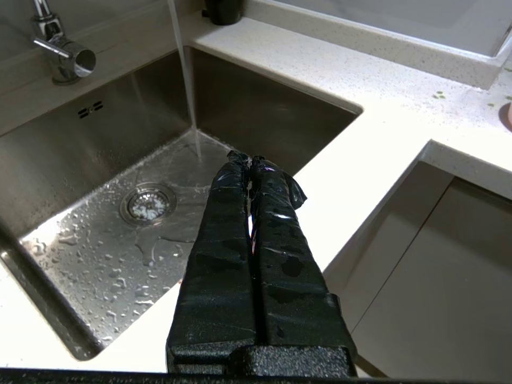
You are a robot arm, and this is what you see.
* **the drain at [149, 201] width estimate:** 0.111 m.
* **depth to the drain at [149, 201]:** 0.703 m.
